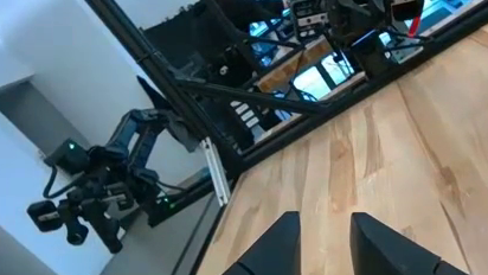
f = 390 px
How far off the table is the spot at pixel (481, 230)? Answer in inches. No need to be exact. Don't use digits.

zero inches

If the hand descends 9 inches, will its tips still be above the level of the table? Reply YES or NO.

NO

